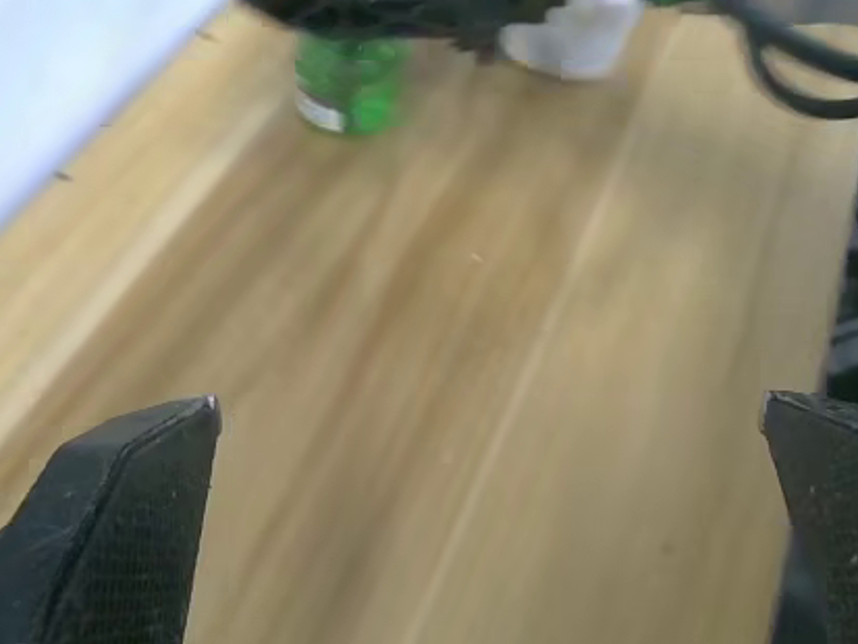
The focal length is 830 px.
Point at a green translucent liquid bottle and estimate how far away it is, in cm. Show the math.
Location: (352, 79)
Opposite edges: (299, 83), (402, 88)
Size in the image = √((402 − 299)² + (88 − 83)²) = 103 px
Real size ≈ 4.1 cm
Distance = focal length × real size ÷ size in the image = 830 × 4.1 ÷ 103 = 33.0 cm
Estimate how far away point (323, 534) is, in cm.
24.9
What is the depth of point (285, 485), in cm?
25.7
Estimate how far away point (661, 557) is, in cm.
25.5
